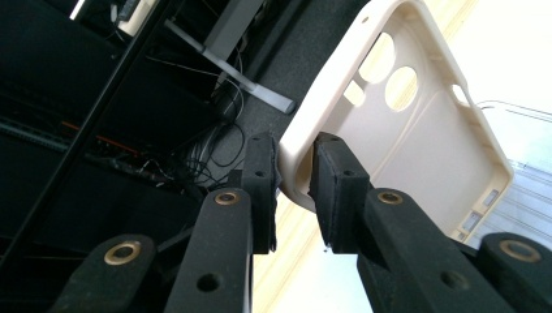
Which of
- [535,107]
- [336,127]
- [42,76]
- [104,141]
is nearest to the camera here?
[336,127]

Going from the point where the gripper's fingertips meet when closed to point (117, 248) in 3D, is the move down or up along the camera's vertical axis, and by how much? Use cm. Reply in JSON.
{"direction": "down", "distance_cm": 1.8}

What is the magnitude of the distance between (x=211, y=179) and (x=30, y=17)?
0.989m

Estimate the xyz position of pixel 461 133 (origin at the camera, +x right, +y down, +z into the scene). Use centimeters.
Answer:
(9.1, -1.1, 13.7)

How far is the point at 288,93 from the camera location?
1415 millimetres

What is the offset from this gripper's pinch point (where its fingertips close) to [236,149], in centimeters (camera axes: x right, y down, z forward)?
(-22.4, -4.2, 142.0)

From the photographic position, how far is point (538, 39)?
208mm

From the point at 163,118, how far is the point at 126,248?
1542 mm

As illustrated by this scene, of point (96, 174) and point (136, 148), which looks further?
point (136, 148)

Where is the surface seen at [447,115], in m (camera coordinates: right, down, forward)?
(0.075, -0.018, 0.123)

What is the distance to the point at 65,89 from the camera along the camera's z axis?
48.44 inches

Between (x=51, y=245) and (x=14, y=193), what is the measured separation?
235mm

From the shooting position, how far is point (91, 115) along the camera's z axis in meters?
0.742

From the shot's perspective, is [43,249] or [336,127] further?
[43,249]

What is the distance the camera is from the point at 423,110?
11.3cm

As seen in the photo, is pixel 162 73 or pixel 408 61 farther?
pixel 162 73

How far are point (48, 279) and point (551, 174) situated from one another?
1441 mm

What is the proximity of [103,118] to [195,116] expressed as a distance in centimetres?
79.5

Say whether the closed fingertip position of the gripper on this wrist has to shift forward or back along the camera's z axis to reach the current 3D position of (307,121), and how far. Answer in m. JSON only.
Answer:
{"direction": "back", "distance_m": 0.022}

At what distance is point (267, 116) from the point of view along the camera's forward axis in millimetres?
1454

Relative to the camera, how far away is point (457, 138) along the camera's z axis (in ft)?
0.452

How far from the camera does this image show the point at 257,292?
317mm

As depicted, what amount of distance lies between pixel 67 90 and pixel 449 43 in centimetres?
147.2

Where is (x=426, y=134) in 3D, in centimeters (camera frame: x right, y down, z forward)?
(6.5, -0.9, 12.3)

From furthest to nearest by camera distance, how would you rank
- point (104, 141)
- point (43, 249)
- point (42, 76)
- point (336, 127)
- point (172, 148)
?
1. point (172, 148)
2. point (104, 141)
3. point (42, 76)
4. point (43, 249)
5. point (336, 127)

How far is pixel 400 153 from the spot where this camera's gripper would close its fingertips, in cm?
4.3

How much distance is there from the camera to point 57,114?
1.342m
